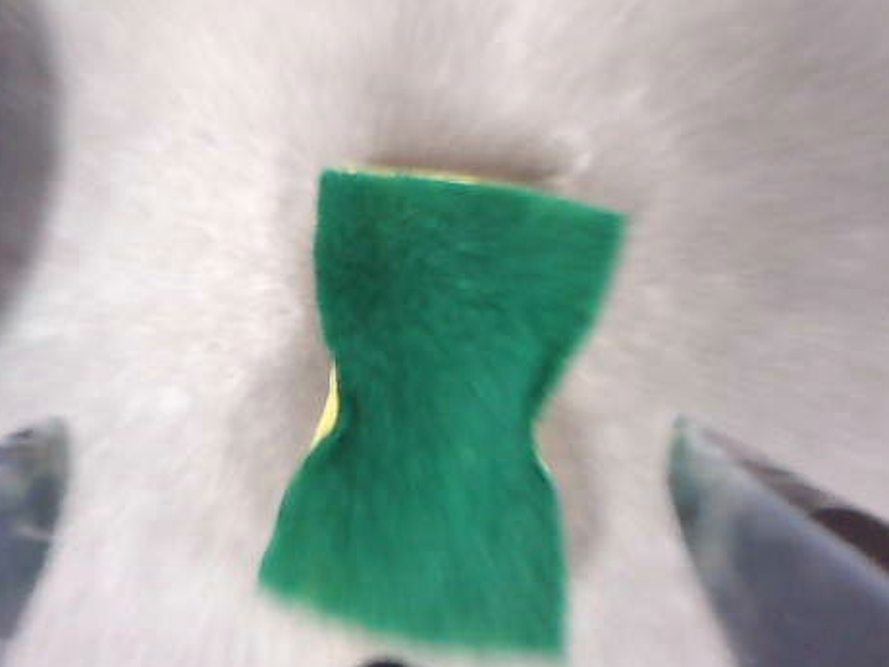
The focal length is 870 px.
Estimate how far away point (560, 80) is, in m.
0.215
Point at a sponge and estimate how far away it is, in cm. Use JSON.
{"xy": [461, 288], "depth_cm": 17.8}
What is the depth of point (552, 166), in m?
0.215
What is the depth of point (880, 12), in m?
0.212
